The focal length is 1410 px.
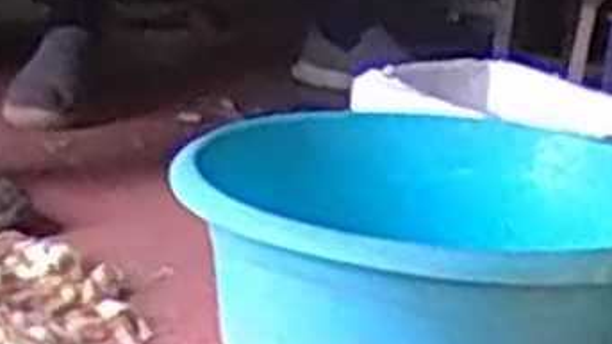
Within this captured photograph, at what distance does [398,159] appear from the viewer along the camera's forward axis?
1146mm

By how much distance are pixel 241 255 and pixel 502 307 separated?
182 mm

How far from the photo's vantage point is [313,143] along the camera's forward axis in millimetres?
1148

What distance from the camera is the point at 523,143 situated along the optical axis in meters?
1.182

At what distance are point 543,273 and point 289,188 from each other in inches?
10.25

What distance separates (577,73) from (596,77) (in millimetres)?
49

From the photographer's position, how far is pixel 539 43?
2119mm

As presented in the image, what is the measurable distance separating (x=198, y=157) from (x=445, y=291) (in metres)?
0.252

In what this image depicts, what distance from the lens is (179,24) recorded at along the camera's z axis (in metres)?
2.417

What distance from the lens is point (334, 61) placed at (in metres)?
2.126

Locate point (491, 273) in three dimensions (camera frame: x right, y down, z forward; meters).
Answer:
(0.114, 0.063, 0.865)

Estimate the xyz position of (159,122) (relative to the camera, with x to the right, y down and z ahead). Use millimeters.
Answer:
(-187, -64, 1818)

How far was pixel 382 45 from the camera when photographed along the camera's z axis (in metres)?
2.010

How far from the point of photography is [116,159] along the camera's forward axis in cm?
166.6

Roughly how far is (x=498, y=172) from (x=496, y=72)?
1.431 ft

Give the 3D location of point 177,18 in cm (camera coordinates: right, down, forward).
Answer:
(-21.8, -26.1, 242.3)

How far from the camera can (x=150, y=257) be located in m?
1.292
